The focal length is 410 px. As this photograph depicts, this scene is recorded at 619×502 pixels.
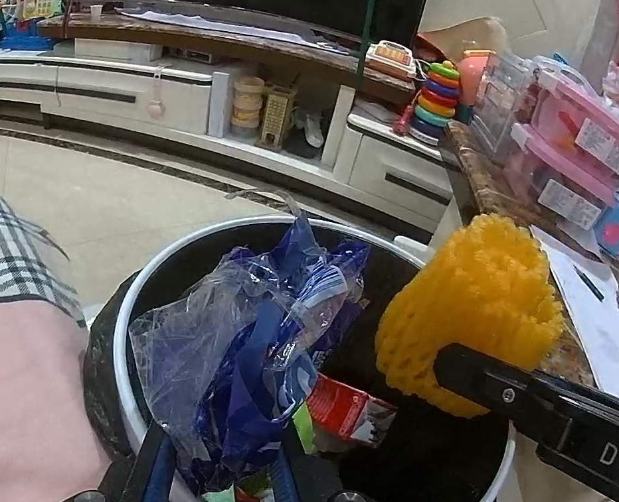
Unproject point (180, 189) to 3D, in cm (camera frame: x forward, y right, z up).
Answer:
(117.0, -37.3, 18.9)

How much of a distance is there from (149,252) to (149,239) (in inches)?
1.96

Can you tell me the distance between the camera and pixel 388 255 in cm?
26.0

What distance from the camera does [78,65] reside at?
1.125 metres

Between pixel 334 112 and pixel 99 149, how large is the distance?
78.1cm

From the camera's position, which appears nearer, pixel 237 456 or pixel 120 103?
pixel 237 456

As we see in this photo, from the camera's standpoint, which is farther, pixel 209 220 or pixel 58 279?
pixel 209 220

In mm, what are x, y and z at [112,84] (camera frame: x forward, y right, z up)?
(1151, -599, 573)

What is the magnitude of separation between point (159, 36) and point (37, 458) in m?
1.276

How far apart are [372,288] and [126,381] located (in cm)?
17.7

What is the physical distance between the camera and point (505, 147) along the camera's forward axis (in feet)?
2.092

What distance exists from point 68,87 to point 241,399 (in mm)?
1491

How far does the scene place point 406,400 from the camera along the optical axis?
0.265 m

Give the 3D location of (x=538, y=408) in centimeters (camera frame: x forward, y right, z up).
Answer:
(11.1, 7.7, -4.5)

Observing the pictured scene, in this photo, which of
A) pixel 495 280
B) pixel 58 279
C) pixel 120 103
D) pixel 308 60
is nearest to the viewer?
pixel 495 280

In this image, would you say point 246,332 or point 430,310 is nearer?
point 246,332

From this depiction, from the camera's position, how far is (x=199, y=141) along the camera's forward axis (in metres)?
1.224

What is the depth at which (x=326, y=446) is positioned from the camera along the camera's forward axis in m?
0.247

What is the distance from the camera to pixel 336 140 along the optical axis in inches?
47.00

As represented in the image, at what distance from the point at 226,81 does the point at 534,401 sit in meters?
1.189

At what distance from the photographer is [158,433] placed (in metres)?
0.089

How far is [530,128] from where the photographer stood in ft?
1.857

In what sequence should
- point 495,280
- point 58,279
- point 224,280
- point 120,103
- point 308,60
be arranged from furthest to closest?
point 120,103
point 308,60
point 58,279
point 495,280
point 224,280
